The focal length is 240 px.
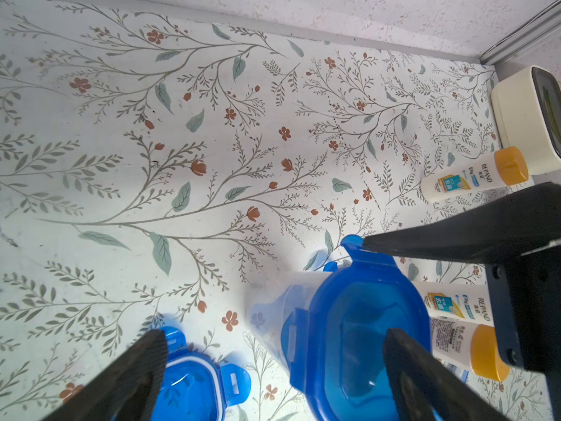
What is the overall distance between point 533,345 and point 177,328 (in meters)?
0.241

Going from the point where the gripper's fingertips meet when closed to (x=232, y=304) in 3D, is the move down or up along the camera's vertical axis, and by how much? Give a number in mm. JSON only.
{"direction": "down", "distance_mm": 37}

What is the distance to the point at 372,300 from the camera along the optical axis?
0.130 m

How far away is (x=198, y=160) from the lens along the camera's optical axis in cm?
24.5

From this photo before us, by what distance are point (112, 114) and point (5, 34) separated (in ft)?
0.335

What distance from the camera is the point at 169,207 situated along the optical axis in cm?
22.7

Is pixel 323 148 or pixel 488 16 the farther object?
pixel 488 16

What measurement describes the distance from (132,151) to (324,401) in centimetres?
24.0

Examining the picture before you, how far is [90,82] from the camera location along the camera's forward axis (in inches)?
8.70

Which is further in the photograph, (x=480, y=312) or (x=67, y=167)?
(x=480, y=312)

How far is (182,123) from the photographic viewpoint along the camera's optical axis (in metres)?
0.246

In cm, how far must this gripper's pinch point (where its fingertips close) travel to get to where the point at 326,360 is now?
3.2

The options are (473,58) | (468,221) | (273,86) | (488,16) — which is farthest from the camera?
(473,58)

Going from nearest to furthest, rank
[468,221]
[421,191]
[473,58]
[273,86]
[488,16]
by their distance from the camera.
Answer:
[468,221] < [273,86] < [421,191] < [488,16] < [473,58]

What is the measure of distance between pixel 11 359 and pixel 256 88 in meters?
0.314

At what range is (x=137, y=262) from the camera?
0.210 metres

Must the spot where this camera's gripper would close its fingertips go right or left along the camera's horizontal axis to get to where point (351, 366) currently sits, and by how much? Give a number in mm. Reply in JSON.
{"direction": "right", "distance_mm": 35}

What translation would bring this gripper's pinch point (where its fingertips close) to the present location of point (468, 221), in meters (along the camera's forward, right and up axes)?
(0.017, 0.089, 0.045)

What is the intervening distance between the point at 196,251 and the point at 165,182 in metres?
0.069

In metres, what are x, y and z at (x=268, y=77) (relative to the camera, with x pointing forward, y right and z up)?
(0.296, -0.016, 0.157)

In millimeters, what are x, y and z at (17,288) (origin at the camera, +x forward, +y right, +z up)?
(179, -200, -55)

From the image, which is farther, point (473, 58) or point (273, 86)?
point (473, 58)

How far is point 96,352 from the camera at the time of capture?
18.9 centimetres

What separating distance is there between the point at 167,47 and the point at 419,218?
1.274 feet

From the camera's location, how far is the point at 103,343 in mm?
192

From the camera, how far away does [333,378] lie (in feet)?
0.367

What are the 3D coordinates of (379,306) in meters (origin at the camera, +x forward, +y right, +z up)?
(0.132, 0.055, -0.050)
